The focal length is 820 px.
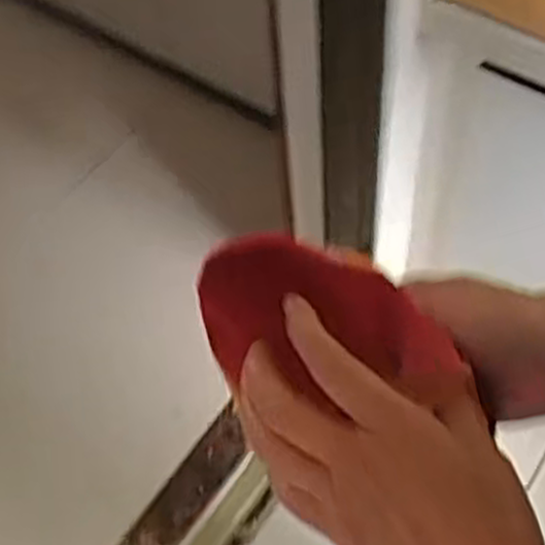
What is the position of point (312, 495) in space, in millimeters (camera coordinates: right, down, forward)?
(17, 97, 387)

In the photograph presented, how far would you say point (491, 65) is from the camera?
85.3 cm

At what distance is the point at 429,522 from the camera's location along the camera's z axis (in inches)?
13.77

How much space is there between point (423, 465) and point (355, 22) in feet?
2.070

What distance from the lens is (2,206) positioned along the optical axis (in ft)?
6.246

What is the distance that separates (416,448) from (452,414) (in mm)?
35

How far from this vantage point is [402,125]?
92.3cm

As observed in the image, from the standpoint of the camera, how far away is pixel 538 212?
1.068 meters

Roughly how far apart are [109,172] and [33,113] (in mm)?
219

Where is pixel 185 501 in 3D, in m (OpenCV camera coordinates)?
(-0.140, 0.354, 1.372)

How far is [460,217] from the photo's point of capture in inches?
41.54

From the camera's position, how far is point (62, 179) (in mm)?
1931

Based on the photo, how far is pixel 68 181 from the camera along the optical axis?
1.905 m

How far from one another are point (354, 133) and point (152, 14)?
78.1 centimetres

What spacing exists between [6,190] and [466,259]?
47.14 inches

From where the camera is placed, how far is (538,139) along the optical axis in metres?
0.993

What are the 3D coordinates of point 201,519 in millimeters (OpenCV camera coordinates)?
(-110, 367, 1319)

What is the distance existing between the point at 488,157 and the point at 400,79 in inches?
7.46
